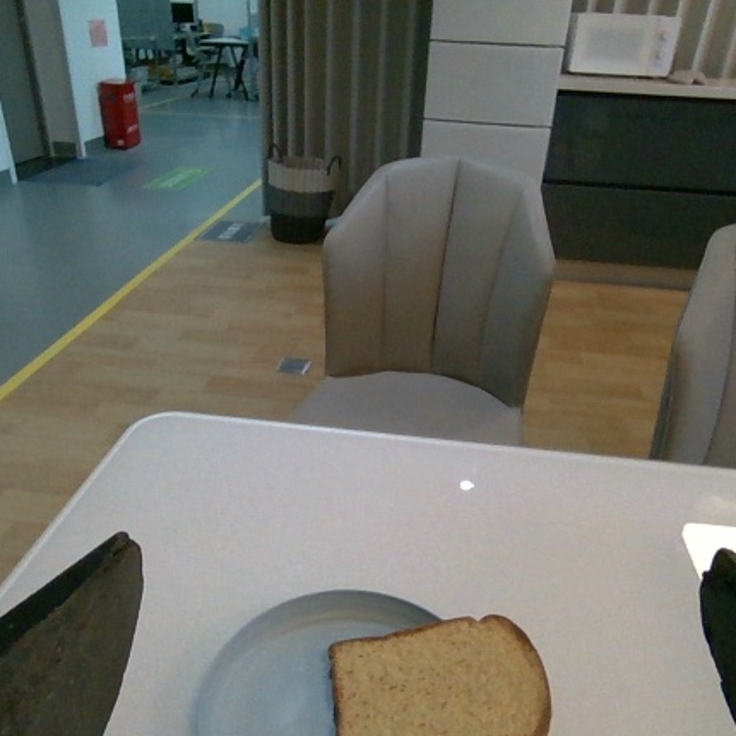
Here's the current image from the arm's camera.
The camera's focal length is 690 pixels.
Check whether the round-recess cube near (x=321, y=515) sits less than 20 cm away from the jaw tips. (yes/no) I don't see the round-recess cube anywhere in the frame.
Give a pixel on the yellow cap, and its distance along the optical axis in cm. The camera can't see the yellow cap from here.
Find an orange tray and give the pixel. I can't find the orange tray in this picture.
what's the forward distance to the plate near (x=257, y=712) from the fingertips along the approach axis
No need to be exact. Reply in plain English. Roughly 23 cm ahead of the tips.
